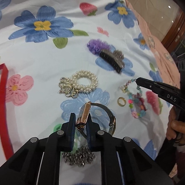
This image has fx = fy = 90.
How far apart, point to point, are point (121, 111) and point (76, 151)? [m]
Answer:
0.129 m
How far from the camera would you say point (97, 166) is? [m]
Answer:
0.114 m
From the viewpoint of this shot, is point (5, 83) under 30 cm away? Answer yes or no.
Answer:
yes
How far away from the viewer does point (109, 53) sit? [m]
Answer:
0.255 m
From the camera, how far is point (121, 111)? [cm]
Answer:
19.3 cm
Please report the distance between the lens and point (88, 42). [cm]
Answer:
29.2 cm
